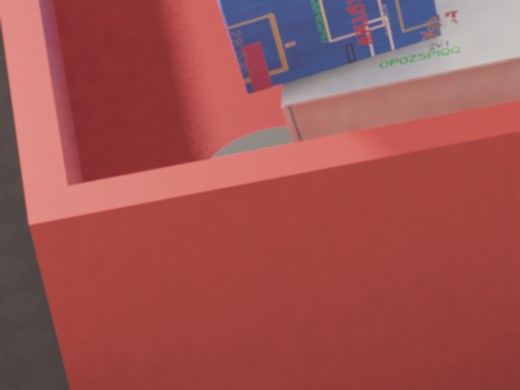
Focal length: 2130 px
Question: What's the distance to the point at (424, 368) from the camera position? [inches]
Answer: That's 25.7 inches.

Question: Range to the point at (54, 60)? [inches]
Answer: Around 27.0 inches.

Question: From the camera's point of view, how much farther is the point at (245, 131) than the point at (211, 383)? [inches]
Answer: Approximately 4.9 inches.

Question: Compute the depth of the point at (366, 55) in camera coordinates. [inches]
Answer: Maybe 26.1 inches.

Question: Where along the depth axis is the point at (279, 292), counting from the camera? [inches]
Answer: It's about 24.3 inches away.

